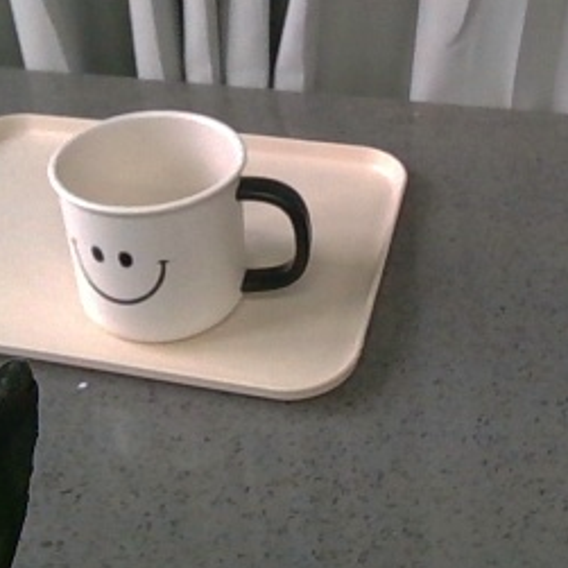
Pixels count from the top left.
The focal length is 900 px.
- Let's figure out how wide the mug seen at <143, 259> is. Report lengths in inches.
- 4.3 inches.
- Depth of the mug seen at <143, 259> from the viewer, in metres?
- 0.410 metres.
